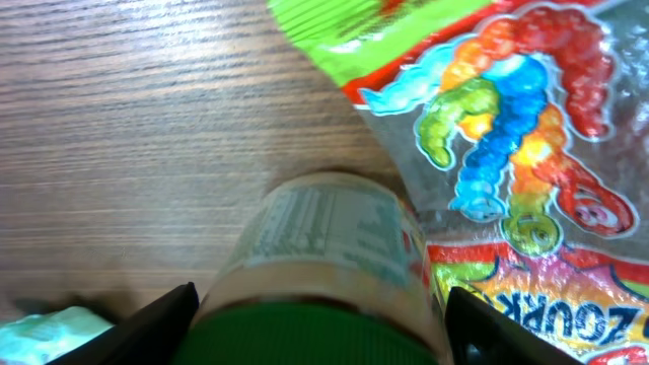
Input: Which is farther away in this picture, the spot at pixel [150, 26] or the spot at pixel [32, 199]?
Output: spot at pixel [32, 199]
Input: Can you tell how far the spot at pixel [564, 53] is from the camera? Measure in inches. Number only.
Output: 2.5
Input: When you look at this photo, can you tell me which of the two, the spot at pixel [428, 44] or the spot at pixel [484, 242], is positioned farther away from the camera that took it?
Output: spot at pixel [484, 242]
